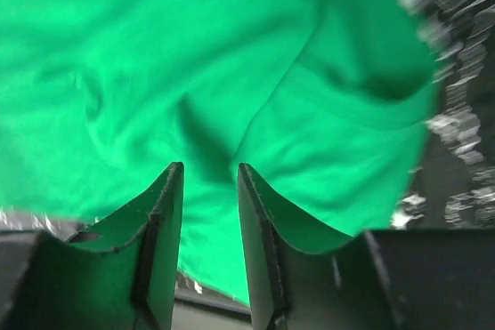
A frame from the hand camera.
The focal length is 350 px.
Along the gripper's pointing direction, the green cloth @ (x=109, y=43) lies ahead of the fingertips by 13 centimetres.
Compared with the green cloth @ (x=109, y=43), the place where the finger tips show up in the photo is lower.
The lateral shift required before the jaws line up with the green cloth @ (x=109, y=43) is 7 centimetres left.
